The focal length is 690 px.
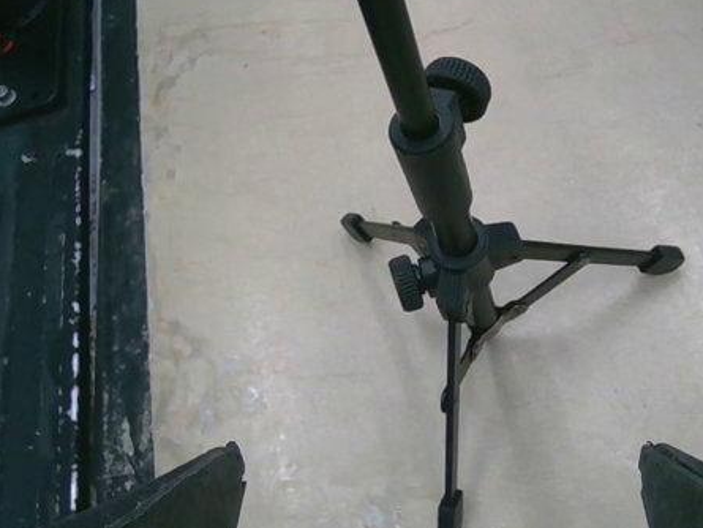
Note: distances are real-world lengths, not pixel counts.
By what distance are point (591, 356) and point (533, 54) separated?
189 millimetres

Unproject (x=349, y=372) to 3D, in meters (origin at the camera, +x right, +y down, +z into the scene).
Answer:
(0.000, 0.054, 0.341)

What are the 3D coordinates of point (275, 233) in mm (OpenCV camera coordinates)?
(-41, -17, 392)

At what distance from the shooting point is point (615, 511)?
27.5 cm

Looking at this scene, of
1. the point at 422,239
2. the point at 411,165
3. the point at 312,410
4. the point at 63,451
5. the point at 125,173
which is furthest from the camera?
the point at 125,173

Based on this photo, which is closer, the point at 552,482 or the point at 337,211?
the point at 552,482

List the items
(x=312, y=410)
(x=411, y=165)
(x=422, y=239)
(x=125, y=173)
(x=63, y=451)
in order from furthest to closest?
(x=125, y=173)
(x=63, y=451)
(x=312, y=410)
(x=422, y=239)
(x=411, y=165)

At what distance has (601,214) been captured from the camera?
33.8 cm

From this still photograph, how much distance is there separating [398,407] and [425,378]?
0.019 m

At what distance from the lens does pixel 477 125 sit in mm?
387

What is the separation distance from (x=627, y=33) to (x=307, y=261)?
22.6 cm

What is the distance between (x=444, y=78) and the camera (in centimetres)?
20.1

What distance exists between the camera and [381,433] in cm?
32.2

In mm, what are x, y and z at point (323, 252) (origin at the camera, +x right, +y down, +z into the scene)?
(-14, -6, 378)

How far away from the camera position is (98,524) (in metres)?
0.097

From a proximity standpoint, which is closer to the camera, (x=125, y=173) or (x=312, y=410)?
(x=312, y=410)

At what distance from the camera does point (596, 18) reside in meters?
0.396

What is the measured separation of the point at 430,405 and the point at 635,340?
10.1 cm

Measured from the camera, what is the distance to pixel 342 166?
1.311ft

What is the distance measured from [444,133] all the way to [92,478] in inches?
10.66

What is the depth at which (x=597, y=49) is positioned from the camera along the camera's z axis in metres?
0.385

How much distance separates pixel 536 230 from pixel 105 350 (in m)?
0.240

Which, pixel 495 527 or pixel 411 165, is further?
pixel 495 527
